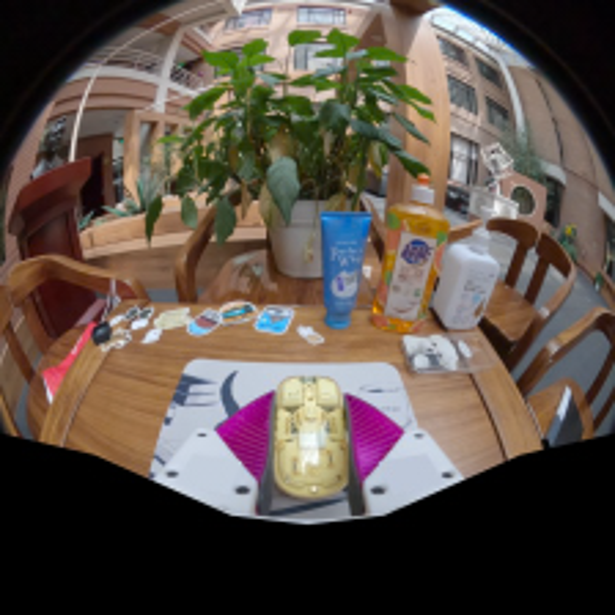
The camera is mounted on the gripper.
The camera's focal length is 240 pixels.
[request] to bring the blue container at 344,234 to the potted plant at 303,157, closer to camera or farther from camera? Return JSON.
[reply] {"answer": "farther"}
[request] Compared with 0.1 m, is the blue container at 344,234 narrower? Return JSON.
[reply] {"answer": true}
